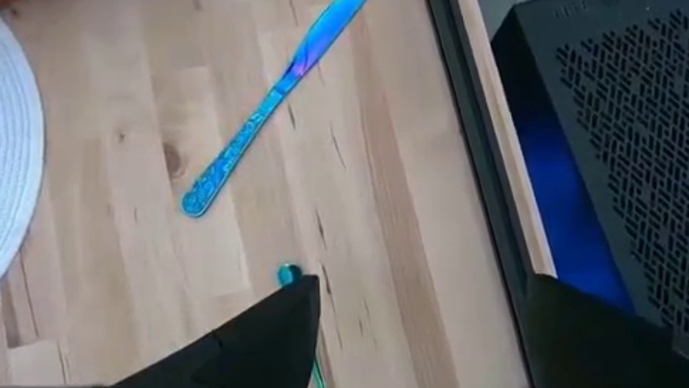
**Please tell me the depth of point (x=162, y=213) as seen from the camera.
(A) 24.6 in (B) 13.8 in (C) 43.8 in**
B

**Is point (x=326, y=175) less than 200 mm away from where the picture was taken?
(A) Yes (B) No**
B

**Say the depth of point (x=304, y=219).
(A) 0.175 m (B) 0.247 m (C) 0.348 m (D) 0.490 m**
C

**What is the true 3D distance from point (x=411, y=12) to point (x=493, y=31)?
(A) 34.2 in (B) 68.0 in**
A

